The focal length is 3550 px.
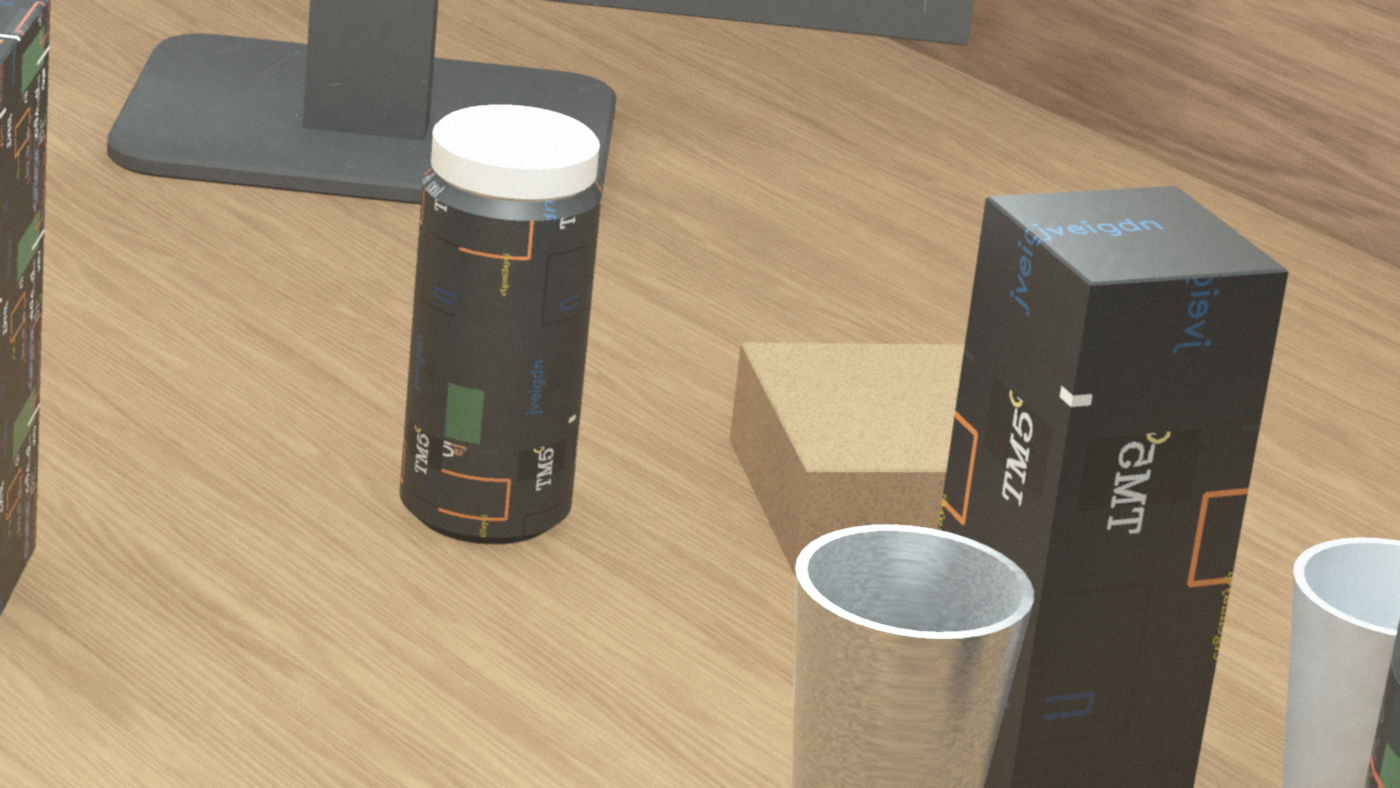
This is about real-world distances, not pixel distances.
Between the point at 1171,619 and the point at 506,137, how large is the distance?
29.2cm

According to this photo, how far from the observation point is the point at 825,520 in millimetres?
1259

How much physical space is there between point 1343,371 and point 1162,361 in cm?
45.3

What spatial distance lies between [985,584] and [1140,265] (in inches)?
4.13

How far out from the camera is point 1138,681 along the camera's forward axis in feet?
3.621

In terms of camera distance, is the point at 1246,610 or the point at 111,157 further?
the point at 111,157

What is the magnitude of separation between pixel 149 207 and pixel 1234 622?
0.520m

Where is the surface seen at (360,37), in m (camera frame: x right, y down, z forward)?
(-0.151, -0.159, 1.577)

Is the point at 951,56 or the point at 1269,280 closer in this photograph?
the point at 1269,280

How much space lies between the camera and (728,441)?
1.363 m

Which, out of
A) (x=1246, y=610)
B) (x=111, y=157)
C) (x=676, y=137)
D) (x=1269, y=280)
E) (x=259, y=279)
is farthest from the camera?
(x=676, y=137)

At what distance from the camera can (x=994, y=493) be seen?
1.097 meters

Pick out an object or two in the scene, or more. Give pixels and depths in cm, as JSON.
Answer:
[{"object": "box", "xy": [1111, 467], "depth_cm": 106.3}]

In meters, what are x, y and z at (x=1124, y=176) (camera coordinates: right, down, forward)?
(0.201, -0.103, 1.675)

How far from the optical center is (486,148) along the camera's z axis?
47.62 inches

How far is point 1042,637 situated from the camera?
42.57 inches

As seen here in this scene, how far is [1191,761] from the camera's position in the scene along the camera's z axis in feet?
3.696

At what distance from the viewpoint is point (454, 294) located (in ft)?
4.011
